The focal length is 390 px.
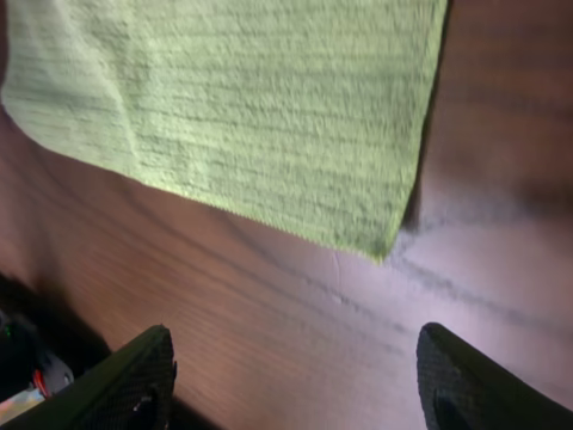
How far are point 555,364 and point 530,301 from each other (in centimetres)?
2.2

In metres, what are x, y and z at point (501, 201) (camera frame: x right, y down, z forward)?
(0.068, -0.004, 0.121)

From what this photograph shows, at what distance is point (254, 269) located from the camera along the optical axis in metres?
0.197

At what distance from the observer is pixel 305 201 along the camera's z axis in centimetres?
16.5

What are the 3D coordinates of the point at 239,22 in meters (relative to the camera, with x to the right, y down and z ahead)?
(-0.020, -0.081, 0.161)

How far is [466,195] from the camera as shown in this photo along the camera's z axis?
0.127 metres

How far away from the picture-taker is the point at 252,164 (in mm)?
179

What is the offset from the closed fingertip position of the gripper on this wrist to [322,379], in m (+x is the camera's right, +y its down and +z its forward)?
(0.017, 0.046, 0.094)

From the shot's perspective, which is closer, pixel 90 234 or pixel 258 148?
pixel 258 148

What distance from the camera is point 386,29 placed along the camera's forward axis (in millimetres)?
127

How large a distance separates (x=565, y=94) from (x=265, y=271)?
0.138m

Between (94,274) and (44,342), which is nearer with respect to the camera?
(94,274)

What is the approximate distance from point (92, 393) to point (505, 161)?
122mm

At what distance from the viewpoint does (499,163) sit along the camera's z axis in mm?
119

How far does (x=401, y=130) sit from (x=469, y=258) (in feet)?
0.163

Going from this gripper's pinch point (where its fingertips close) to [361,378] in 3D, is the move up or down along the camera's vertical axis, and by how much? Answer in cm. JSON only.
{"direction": "down", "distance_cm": 3.9}

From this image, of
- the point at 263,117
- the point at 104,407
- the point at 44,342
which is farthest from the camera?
the point at 44,342

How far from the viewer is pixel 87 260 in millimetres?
311

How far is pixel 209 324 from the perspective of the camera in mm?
234

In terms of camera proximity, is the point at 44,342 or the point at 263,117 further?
the point at 44,342

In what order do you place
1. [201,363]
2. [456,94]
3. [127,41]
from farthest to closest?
[201,363]
[127,41]
[456,94]

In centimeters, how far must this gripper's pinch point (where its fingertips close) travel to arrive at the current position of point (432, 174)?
7.8

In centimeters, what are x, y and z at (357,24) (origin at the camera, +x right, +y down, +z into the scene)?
(2.5, -6.6, 13.3)

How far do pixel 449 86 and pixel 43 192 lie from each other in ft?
1.091

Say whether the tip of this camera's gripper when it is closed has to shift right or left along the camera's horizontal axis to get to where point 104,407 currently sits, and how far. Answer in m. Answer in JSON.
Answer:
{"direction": "left", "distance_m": 0.032}

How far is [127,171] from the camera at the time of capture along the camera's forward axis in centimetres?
24.1

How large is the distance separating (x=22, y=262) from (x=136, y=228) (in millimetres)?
240
